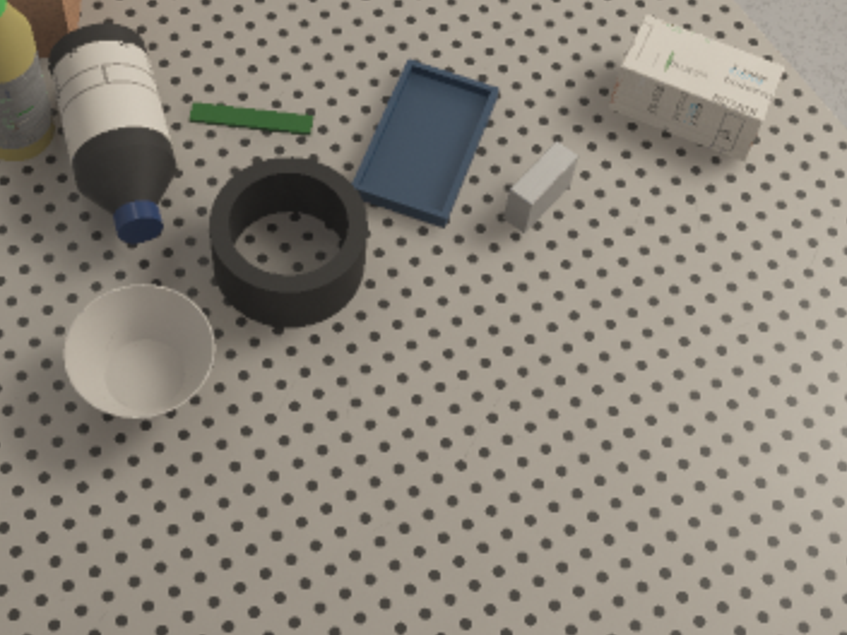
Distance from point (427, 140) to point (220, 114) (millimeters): 144
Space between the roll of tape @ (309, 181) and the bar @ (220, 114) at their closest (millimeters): 51
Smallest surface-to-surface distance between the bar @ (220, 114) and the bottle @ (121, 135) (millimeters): 26
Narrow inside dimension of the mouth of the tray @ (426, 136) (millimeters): 59
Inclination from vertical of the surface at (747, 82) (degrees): 90
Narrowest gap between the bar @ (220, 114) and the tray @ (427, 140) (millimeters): 42
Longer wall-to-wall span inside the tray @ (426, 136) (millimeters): 106
